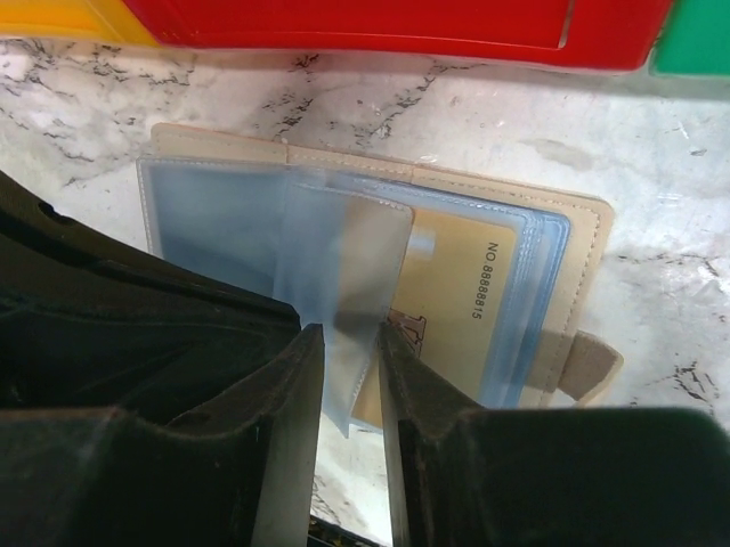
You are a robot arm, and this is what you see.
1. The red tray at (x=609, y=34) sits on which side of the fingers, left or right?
Right
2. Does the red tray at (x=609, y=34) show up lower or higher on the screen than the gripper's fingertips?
Higher
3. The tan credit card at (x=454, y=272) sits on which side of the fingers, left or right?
Right
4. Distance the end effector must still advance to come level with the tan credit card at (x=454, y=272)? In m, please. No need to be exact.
~0.01m
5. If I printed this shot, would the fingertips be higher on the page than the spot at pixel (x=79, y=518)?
Yes
